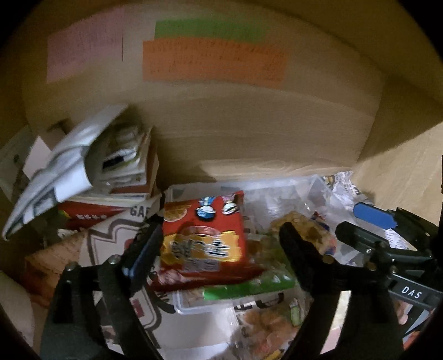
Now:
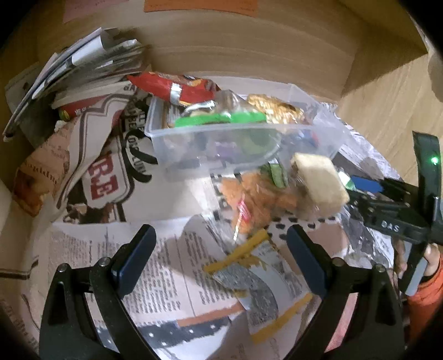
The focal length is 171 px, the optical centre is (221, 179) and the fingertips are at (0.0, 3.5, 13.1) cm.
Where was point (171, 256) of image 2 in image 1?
out of view
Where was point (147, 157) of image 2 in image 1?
[168, 284]
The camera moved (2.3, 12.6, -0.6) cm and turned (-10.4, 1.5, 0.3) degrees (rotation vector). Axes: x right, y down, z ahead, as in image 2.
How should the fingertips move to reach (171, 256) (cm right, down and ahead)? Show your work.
Match in image 1: out of view, so can't triangulate
Depth by eye ≈ 13.0 cm
Right of the camera ≈ -4.2 cm
Down from the camera ≈ 6.6 cm
From the fingertips = (right, down, depth) - fingertips = (-4.2, 6.6, 13.0) - (0.0, 3.5, 13.1) = (-4.2, 3.1, -0.1) cm
Would the fingertips close on that exact spot? no
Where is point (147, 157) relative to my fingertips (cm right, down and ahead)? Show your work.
Match in image 1: (168, 284)
Lens distortion: too large to triangulate
Depth by eye ≈ 20.5 cm
Right of the camera ≈ -9.5 cm
Down from the camera ≈ -2.8 cm
From the fingertips = (right, down, depth) - fingertips = (-9.5, -2.8, 20.5) - (0.0, 3.5, 13.1) = (-9.5, -6.3, 7.4) cm
Would the fingertips close on that exact spot? no
